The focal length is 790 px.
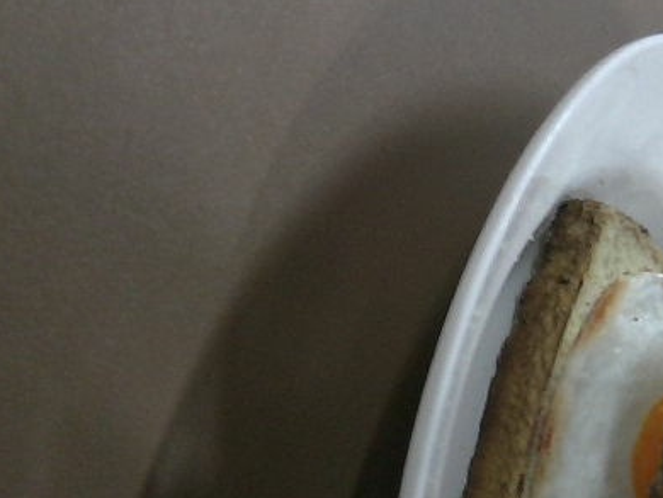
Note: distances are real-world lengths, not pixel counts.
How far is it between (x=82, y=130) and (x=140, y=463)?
0.052 meters

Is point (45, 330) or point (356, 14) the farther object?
point (356, 14)

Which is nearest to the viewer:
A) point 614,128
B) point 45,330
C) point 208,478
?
point 45,330

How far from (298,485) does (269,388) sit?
2.2cm

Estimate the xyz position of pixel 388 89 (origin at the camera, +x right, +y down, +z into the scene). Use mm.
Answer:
(11, -32, 158)

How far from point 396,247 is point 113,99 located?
70mm

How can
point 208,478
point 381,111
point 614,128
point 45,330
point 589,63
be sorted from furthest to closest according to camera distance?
point 589,63 → point 614,128 → point 381,111 → point 208,478 → point 45,330

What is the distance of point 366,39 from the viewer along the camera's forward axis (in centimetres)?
15.1

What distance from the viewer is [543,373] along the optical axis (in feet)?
0.578

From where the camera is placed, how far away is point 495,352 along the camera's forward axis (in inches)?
7.33

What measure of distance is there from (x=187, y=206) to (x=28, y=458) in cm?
4.2

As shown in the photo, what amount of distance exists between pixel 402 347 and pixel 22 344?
8.3 cm

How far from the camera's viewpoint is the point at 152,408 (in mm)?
126

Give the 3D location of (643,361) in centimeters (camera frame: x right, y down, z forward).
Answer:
(7.7, 2.8, 19.1)

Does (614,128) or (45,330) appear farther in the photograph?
(614,128)

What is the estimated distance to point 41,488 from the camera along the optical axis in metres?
0.115

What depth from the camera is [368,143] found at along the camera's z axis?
155mm

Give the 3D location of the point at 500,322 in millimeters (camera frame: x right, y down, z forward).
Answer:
(40, 17, 186)

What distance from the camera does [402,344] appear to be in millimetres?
170

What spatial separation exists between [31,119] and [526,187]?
7.8 cm

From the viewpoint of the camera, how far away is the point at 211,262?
5.16 inches

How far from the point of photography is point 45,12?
107mm

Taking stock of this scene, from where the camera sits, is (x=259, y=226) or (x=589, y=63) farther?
(x=589, y=63)
